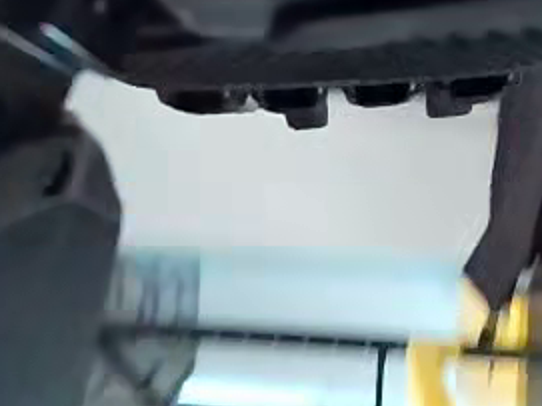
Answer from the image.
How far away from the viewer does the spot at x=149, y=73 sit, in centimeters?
6.9 centimeters
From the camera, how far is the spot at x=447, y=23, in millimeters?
61 millimeters
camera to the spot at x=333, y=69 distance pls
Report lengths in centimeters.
7.0 centimeters
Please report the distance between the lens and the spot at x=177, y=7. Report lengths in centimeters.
6.0 centimeters
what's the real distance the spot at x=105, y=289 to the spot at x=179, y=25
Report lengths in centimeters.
3.2 centimeters
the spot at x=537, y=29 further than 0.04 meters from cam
yes
